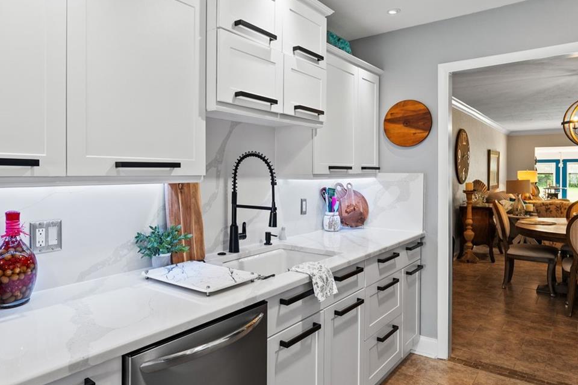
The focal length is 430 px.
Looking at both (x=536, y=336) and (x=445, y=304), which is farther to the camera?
(x=536, y=336)

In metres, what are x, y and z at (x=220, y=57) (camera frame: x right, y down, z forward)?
(-0.31, -0.61, 1.89)

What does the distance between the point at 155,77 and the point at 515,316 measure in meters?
4.34

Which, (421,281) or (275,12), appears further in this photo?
(421,281)

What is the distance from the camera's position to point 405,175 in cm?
356

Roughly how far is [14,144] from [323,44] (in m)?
1.96

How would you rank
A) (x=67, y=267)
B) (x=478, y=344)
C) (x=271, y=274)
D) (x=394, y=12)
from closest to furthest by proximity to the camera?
1. (x=67, y=267)
2. (x=271, y=274)
3. (x=394, y=12)
4. (x=478, y=344)

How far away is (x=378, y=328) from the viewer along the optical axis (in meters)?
2.78

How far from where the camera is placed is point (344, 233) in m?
3.43

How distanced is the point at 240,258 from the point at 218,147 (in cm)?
65

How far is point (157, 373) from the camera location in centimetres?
127

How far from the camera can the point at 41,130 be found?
1.26 meters

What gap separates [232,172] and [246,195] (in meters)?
0.21

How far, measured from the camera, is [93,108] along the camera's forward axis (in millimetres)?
1410

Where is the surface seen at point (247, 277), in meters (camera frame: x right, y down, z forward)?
(-0.19, 0.36, 1.86)

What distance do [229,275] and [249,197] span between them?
36.3 inches

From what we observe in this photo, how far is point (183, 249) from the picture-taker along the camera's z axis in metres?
2.06

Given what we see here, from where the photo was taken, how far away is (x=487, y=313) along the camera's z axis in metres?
4.67

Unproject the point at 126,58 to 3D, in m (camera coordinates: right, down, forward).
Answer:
(-0.60, -0.50, 1.51)

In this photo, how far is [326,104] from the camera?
292 centimetres

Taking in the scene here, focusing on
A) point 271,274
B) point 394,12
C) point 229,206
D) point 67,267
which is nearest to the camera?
point 67,267

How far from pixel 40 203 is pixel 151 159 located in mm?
458

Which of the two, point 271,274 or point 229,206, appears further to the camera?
point 229,206
